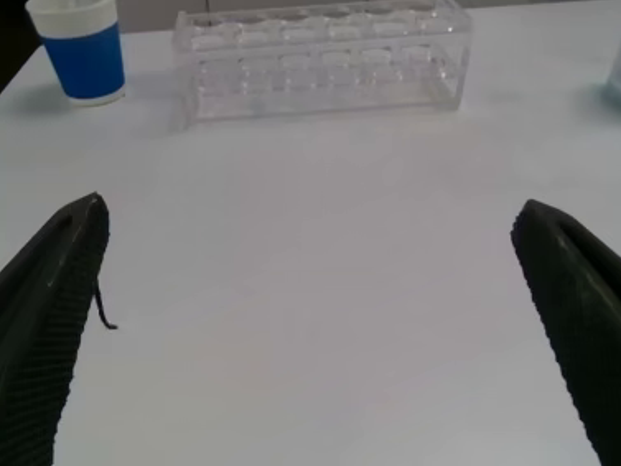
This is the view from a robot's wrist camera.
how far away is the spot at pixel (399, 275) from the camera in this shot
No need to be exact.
32cm
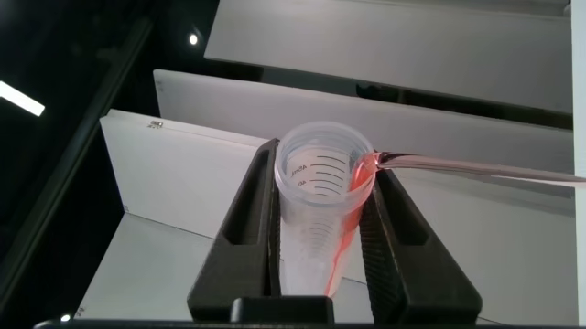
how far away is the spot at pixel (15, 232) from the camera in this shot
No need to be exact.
241cm
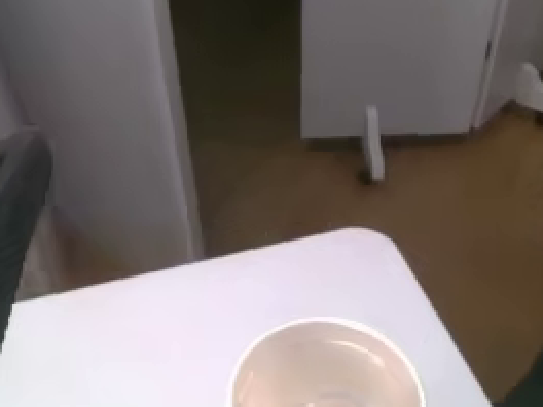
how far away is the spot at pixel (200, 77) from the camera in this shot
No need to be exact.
182cm
